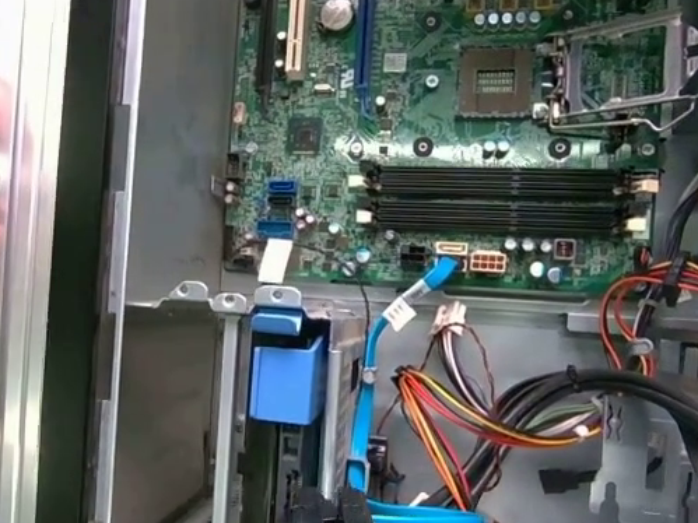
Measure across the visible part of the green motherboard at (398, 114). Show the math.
Actual size: about 23.8 cm
Endpoints: (234, 106), (652, 128)
Size in the image = sqrt((652 - 234)^2 + (128 - 106)^2) = 419 px
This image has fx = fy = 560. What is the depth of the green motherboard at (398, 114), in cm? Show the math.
Depth = focal length * actual size / size in the image = 560 * 23.8 / 419 = 31.8 cm
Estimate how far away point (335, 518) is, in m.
0.14
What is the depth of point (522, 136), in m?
0.31
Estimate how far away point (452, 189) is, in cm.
31.4
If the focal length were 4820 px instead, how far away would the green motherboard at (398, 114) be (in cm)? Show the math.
Depth = focal length * actual size / size in the image = 4820 * 23.8 / 419 = 273.8 cm
